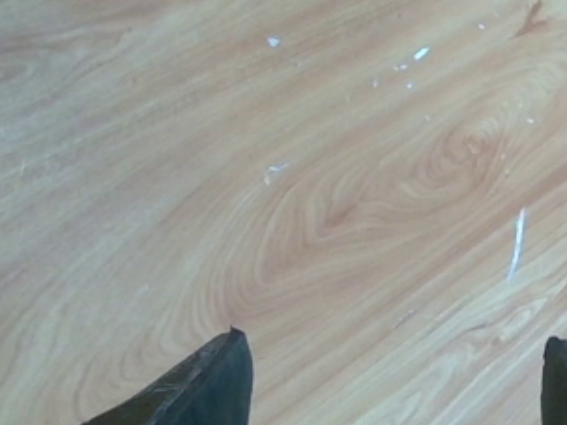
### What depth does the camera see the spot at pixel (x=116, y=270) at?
0.237 metres

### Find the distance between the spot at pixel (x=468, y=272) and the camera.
0.340 metres

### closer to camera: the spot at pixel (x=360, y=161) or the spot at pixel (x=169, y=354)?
the spot at pixel (x=169, y=354)

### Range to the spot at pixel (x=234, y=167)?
0.258 metres

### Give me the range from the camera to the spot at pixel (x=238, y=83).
0.256 metres

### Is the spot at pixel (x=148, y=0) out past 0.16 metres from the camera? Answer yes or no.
yes

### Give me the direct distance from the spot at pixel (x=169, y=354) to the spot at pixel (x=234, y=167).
0.061 metres

